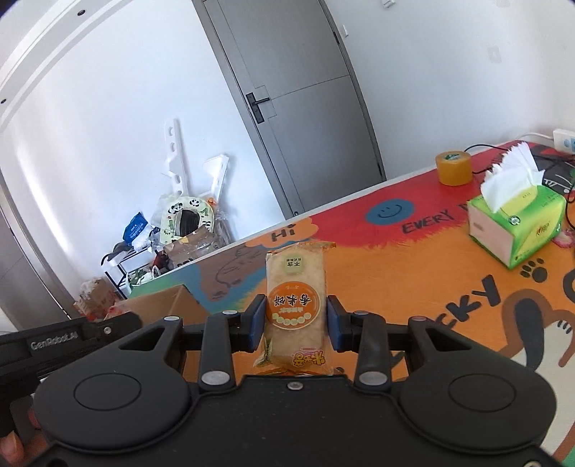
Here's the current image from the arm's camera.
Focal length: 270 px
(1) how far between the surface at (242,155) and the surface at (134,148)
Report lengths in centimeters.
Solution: roughly 83.0 cm
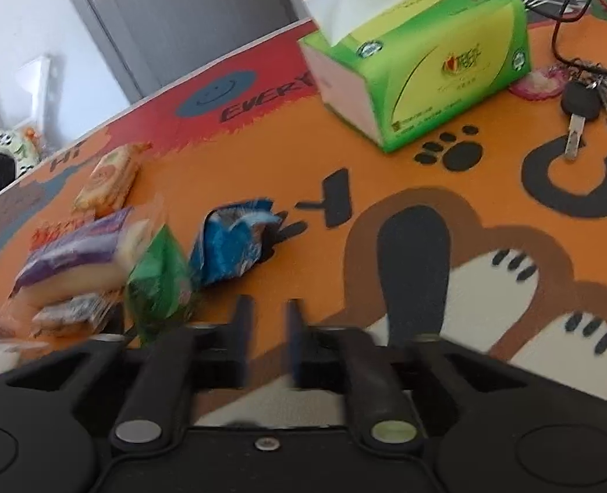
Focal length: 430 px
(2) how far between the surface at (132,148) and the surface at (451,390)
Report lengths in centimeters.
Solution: roughly 34.3 cm
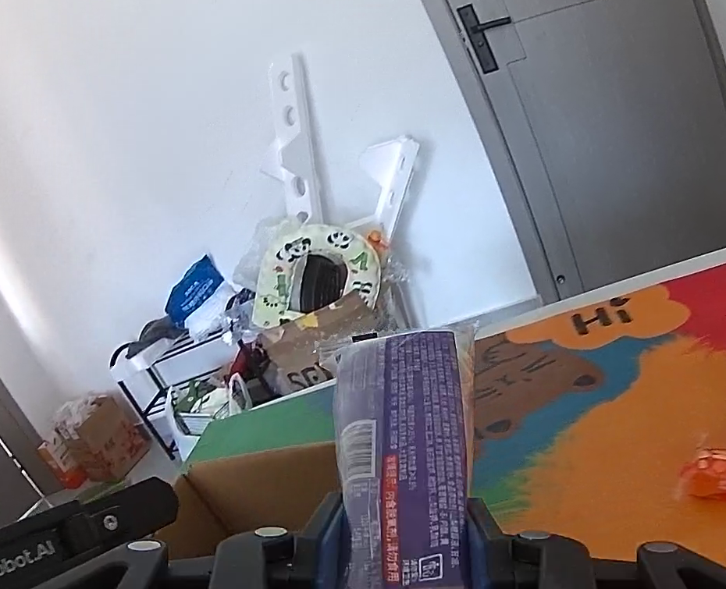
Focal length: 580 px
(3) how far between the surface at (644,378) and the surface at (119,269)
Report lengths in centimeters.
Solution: roughly 216.0 cm
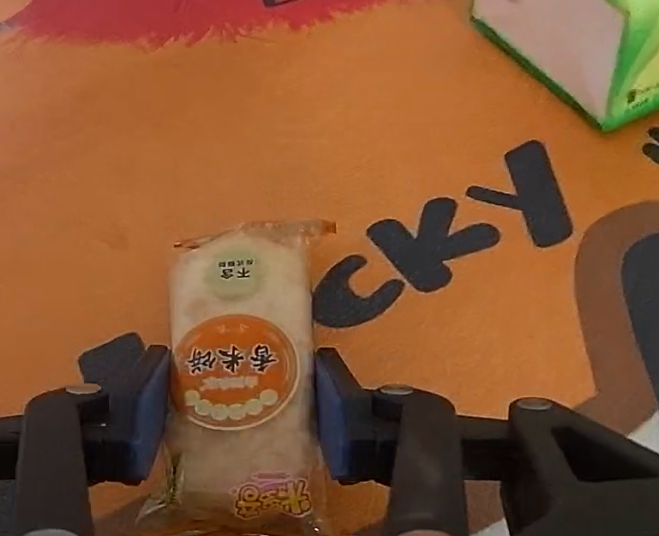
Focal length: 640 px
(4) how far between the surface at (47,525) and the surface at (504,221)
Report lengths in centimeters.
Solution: roughly 17.1 cm
